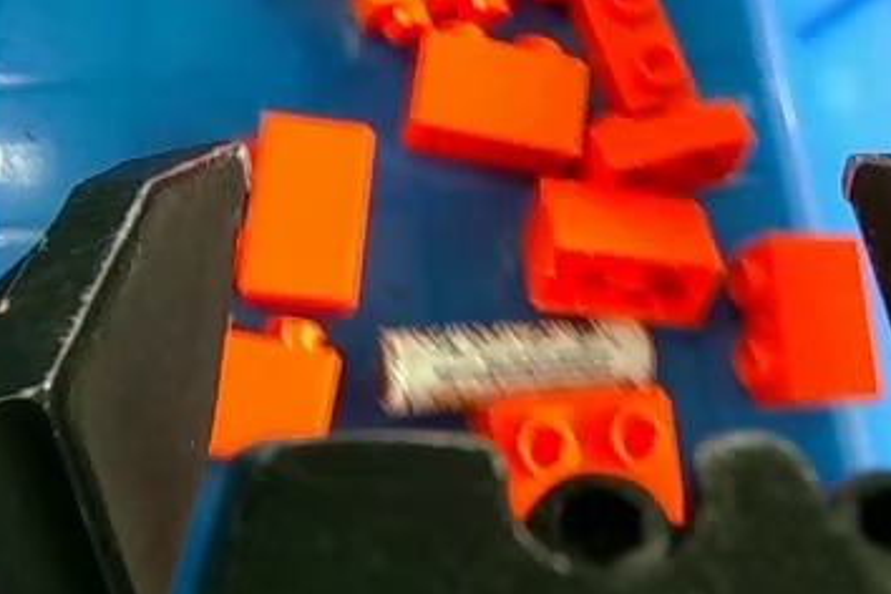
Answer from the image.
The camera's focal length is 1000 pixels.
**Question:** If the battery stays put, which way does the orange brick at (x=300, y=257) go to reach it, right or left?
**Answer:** Right.

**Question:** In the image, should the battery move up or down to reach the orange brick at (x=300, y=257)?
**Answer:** Up.

